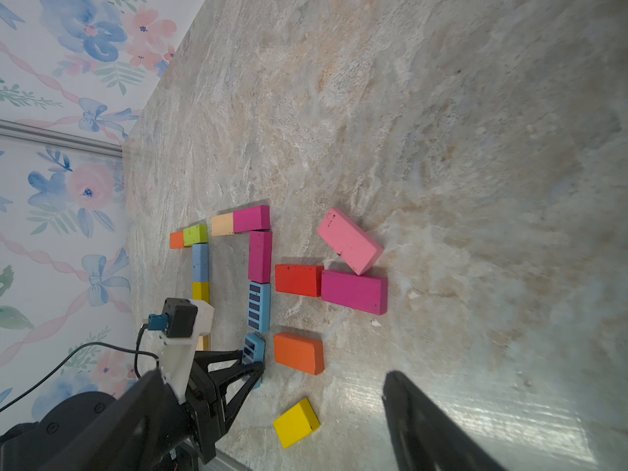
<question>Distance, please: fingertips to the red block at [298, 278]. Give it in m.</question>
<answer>0.196 metres</answer>
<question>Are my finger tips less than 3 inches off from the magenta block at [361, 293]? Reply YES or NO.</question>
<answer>NO</answer>
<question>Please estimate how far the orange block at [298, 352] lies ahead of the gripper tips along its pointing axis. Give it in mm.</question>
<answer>143 millimetres</answer>
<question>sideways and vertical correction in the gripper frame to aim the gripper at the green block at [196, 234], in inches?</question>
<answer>left 5.7 inches; down 4.5 inches</answer>
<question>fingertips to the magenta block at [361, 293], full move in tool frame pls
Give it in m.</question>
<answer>right 0.073 metres; down 0.061 metres; forward 0.129 metres</answer>
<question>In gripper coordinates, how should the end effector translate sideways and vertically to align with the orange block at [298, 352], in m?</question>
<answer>right 0.021 metres; down 0.147 metres</answer>
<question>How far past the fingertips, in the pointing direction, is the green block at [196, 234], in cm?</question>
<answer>34.4 centimetres</answer>
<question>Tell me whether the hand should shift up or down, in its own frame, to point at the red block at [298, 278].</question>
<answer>down</answer>
